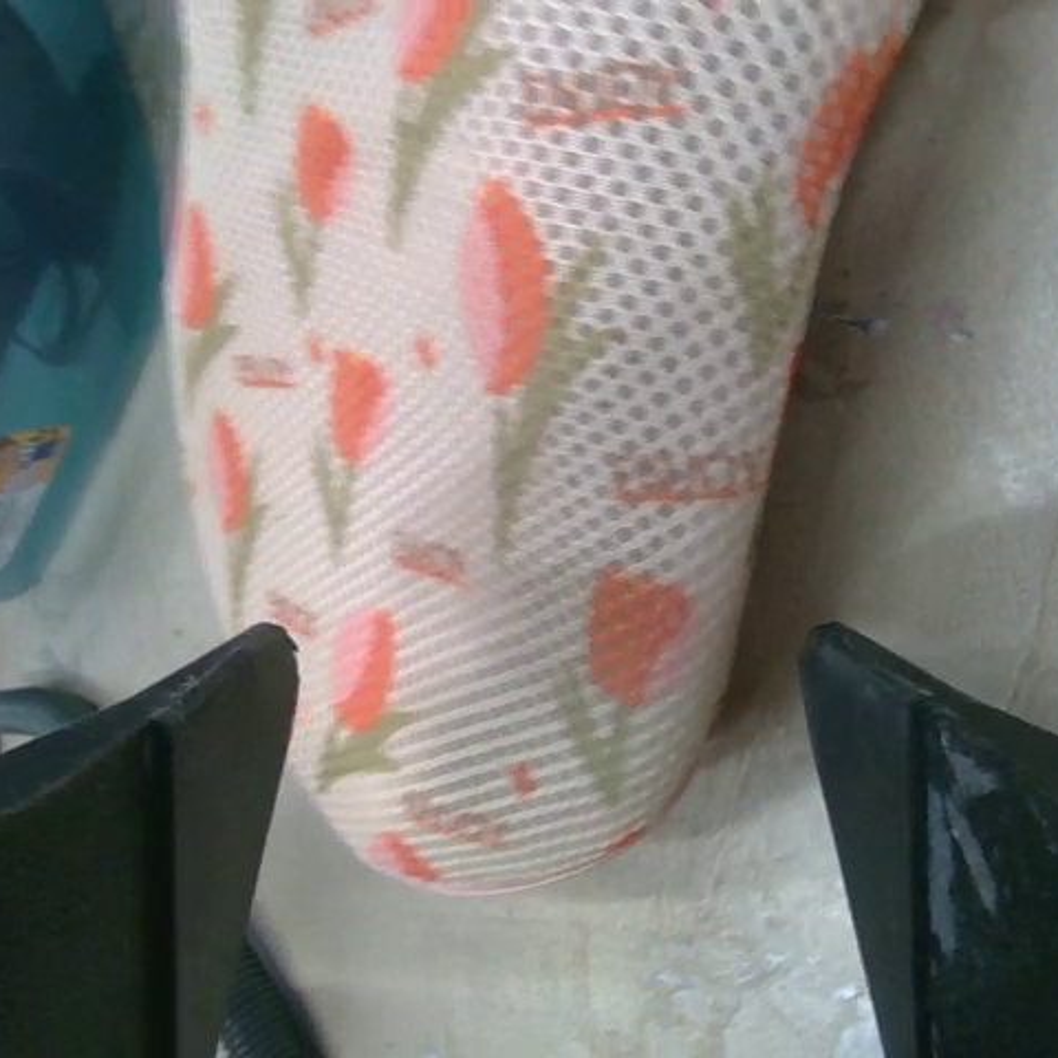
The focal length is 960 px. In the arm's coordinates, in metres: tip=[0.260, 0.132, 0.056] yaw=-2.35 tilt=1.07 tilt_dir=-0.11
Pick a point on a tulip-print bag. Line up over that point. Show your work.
Tulip-print bag: pixel (510, 186)
Spot straight below the gripper: (547, 642)
Offset right in the image ≈ 0.005 m, after correcting for the viewing angle (in raw pixels, the point is left of the landing spot)
Offset up in the image ≈ 0.066 m
Image right, in the arm's axes = (cos(yaw), sin(yaw)) = (cos(-2.35), sin(-2.35)) = (-0.703, -0.711)
Image up, in the arm's axes = (-sin(yaw), cos(yaw)) = (0.711, -0.703)
Move = offset right · image right + offset up · image up = 0.005 · (-0.703, -0.711) + 0.066 · (0.711, -0.703) = (0.043, -0.050) m
New position = tip + move = (0.260, 0.132) + (0.043, -0.050) = (0.303, 0.082) m
Distance to move = √(0.043² + (-0.050)²) = 0.066 m
Lined up to begin with (within 0.02 m)? 0.066 ≥ 0.02, so no
